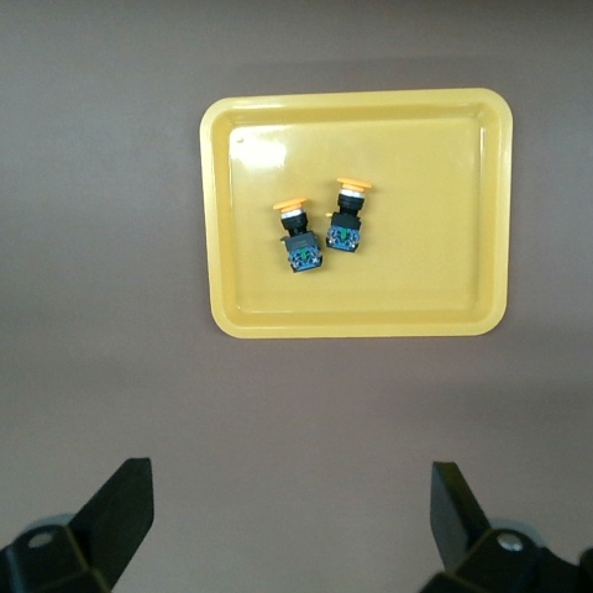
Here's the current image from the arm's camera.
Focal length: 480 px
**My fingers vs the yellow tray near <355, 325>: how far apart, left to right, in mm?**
right by 46 millimetres

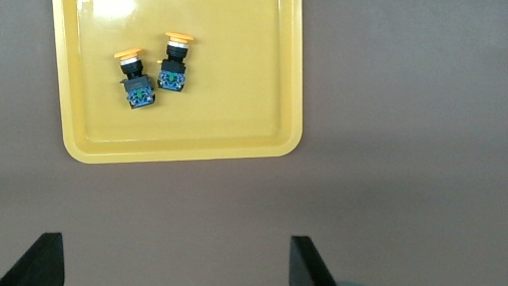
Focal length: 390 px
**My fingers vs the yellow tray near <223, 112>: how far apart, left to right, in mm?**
right by 41 millimetres

